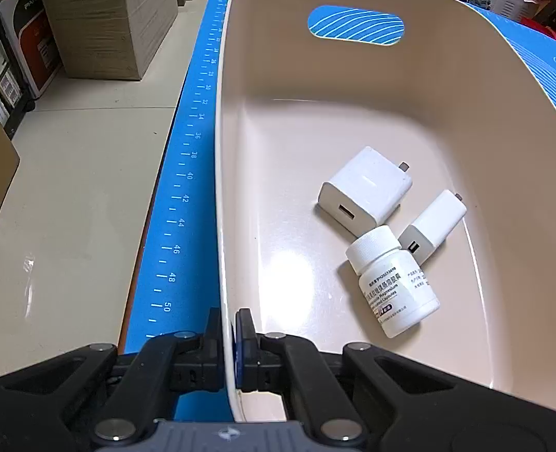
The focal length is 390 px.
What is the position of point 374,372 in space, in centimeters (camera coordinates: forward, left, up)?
(7.9, -2.2, -3.2)

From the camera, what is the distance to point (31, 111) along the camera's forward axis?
88.0cm

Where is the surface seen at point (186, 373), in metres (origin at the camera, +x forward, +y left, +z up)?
(0.095, 0.023, -0.039)

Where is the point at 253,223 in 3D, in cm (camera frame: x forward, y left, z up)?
(25.5, 1.6, 0.2)

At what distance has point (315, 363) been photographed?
8.8cm

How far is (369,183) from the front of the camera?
250 mm

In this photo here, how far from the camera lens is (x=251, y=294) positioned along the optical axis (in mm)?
228

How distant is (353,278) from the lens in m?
0.245

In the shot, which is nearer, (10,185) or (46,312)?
(46,312)

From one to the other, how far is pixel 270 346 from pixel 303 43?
0.252m

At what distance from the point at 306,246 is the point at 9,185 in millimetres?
834

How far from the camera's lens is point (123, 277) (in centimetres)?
70.6

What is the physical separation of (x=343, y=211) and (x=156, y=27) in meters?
0.995

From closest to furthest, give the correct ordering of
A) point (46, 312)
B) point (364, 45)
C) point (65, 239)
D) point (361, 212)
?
point (361, 212) < point (364, 45) < point (46, 312) < point (65, 239)

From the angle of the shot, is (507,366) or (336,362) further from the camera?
(507,366)

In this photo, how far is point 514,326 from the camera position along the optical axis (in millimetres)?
222

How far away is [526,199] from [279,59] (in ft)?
0.700

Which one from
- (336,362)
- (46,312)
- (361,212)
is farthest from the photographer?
(46,312)

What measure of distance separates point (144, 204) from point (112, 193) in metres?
0.080

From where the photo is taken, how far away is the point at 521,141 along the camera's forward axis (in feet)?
0.742

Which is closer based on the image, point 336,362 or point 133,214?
point 336,362

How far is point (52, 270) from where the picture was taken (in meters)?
0.682

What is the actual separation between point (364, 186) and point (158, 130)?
0.757 metres
